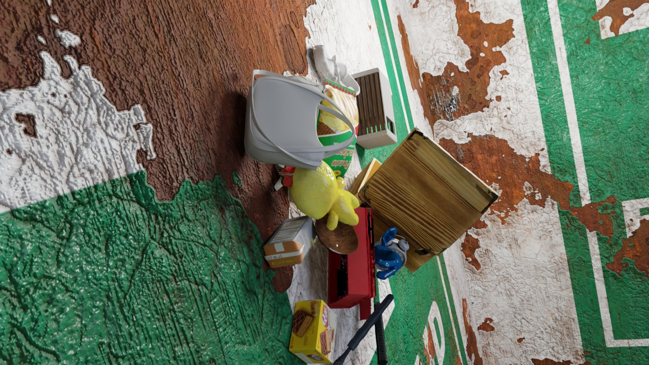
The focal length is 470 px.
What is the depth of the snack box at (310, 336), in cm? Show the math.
Opposite edges: (313, 299), (313, 364)
Real size across the line of sight: about 13.4 cm
Size in pixels = 364 - 299 = 65 px
Distance = focal length * real size / size in pixels = 470 * 13.4 / 65 = 96.9 cm
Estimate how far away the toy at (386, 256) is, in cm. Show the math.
Opposite edges: (386, 230), (391, 275)
Real size across the line of sight: about 11.0 cm
Size in pixels = sqrt((391 - 386)^2 + (275 - 230)^2) = 45 px
Distance = focal length * real size / size in pixels = 470 * 11.0 / 45 = 114.9 cm
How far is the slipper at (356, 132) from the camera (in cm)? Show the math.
Opposite edges: (356, 96), (349, 178)
Real size across the line of sight: about 23.8 cm
Size in pixels = sqrt((356 - 349)^2 + (178 - 96)^2) = 82 px
Distance = focal length * real size / size in pixels = 470 * 23.8 / 82 = 136.4 cm
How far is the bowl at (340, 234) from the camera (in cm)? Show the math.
Opposite edges: (315, 225), (358, 246)
Real size across the line of sight: about 10.2 cm
Size in pixels = sqrt((358 - 315)^2 + (246 - 225)^2) = 48 px
Distance = focal length * real size / size in pixels = 470 * 10.2 / 48 = 99.9 cm
